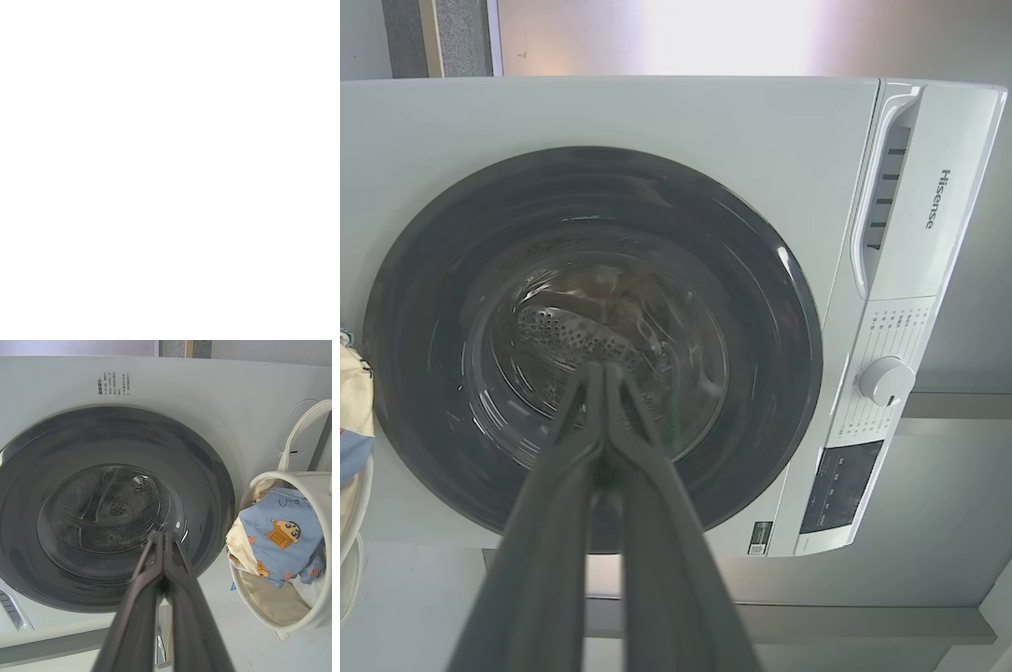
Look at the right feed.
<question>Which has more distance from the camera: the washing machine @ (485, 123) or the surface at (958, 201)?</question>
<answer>The surface at (958, 201)</answer>
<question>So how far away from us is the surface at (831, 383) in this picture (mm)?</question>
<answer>559 millimetres</answer>
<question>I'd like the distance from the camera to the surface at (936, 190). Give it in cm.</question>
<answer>47.0 centimetres</answer>
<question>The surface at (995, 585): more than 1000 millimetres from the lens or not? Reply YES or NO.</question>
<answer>YES</answer>
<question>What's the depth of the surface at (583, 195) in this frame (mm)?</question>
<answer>414 millimetres</answer>
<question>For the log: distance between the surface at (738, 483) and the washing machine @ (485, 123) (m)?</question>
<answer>0.476 metres</answer>
